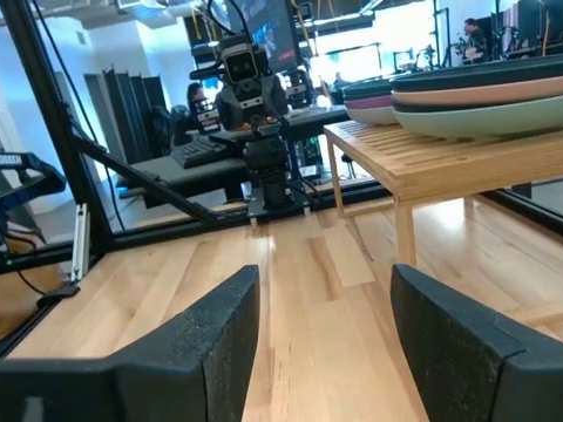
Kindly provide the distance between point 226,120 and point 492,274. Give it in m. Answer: 0.415
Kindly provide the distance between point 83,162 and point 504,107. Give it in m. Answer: 0.699
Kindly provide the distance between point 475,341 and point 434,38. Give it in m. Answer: 4.991
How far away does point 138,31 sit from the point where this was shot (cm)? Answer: 441.8
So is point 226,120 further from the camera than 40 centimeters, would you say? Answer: yes
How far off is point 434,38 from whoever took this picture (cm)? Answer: 430.1
